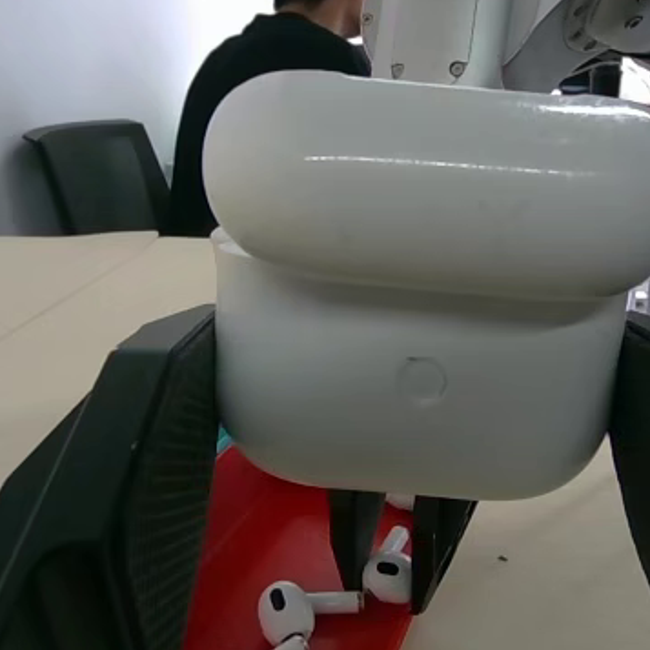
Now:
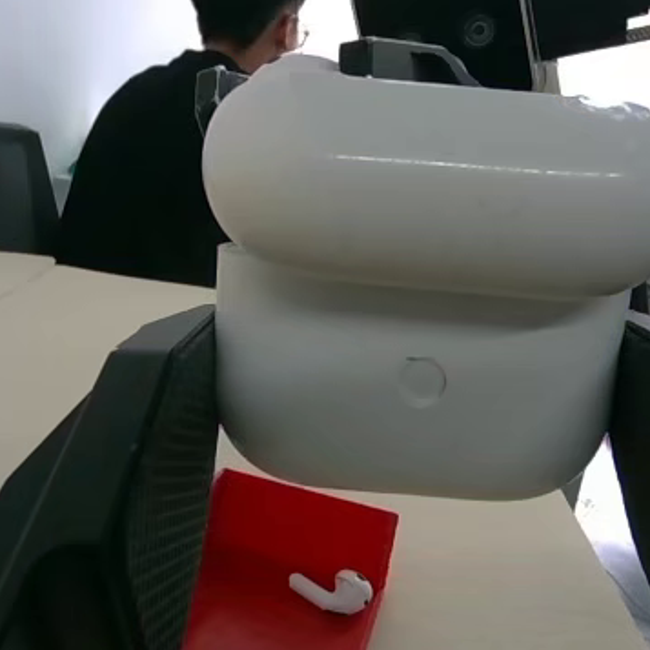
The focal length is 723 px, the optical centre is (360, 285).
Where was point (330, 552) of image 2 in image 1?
hidden
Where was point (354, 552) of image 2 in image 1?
hidden
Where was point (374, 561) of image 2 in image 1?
hidden
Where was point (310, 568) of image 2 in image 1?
hidden
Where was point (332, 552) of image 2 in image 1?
hidden
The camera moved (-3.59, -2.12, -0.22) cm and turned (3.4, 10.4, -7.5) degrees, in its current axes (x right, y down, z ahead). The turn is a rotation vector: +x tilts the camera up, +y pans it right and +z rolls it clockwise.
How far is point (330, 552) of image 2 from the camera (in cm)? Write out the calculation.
Same point in image 1: hidden, so can't triangulate
Depth ≈ 28.9 cm
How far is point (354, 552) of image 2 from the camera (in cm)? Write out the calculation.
Same point in image 1: hidden, so can't triangulate
Depth ≈ 28.7 cm
